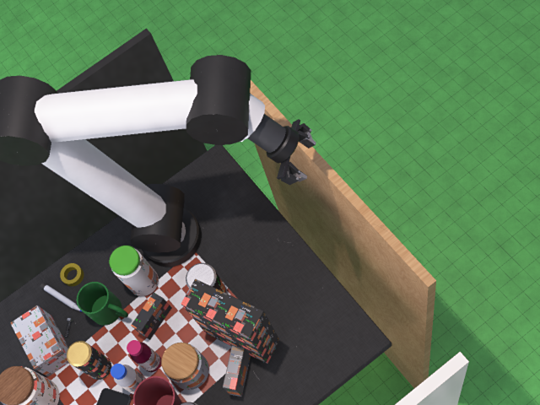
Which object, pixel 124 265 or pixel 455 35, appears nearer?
pixel 124 265

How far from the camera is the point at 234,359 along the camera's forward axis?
1671 millimetres

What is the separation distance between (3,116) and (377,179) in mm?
1626

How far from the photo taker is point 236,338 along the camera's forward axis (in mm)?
1629

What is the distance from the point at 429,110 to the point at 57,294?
1528mm

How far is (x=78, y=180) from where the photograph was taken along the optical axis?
5.001 ft

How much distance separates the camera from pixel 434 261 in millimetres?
2613

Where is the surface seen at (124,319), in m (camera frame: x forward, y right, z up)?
(1.823, -0.326, -0.262)

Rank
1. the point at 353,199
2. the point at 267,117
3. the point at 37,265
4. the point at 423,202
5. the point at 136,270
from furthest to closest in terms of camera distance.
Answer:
the point at 423,202 > the point at 37,265 > the point at 136,270 > the point at 353,199 > the point at 267,117

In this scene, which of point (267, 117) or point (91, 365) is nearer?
point (267, 117)

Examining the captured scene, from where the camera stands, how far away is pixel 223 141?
143.2 centimetres

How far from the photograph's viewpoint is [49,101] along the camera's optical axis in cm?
137.9

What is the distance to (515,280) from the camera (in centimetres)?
254.6

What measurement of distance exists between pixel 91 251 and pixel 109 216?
42.3cm

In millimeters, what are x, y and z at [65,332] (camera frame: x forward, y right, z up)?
(1824, -458, -290)

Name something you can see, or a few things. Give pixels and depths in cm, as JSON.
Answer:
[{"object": "bottle", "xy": [126, 376], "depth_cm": 165.4}]

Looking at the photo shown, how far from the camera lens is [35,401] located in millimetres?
1670

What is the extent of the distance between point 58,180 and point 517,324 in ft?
4.68
